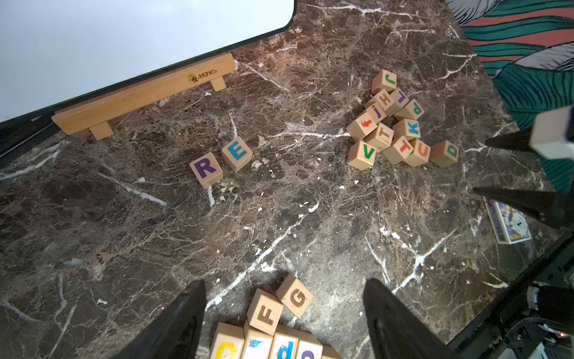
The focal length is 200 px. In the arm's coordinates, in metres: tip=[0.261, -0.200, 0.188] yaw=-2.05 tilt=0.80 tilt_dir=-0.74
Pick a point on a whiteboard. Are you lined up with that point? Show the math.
Whiteboard: at (124, 40)
Where the gripper would land if it went straight down: (246, 258)
Error right in the picture ~ -0.139 m
Error up in the picture ~ 0.197 m
Picture right, in the arm's axes = (cos(yaw), sin(yaw)) = (cos(-2.05), sin(-2.05)) = (-0.461, -0.887)
Picture up, in the arm's axes = (-sin(yaw), cos(yaw)) = (0.887, -0.461)
Move = error right * picture right + error up * picture up = -0.139 * (-0.461, -0.887) + 0.197 * (0.887, -0.461) = (0.239, 0.032) m
Goal = tip + move = (0.261, -0.200) + (0.239, 0.032) = (0.500, -0.168) m
Length of the move = sqrt(0.239**2 + 0.032**2) = 0.241 m
Lined up (within 0.02 m)? 0.241 >= 0.02, so no
